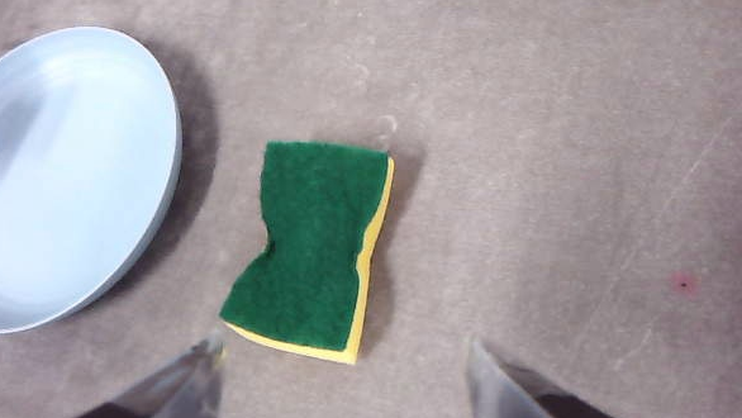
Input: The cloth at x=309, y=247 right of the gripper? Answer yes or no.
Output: no
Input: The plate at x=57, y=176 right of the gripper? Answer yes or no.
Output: no
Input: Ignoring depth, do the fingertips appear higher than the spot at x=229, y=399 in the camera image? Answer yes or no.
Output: yes
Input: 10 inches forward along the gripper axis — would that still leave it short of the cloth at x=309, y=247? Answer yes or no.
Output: no
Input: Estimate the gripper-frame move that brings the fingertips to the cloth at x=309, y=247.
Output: 1.8 centimetres to the left, 3.1 centimetres down, 14.1 centimetres forward
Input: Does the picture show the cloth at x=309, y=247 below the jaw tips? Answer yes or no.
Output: no
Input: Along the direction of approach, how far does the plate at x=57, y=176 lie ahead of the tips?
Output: 24.8 centimetres
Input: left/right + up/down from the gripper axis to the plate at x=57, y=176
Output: 18.8 centimetres to the left, 2.5 centimetres down
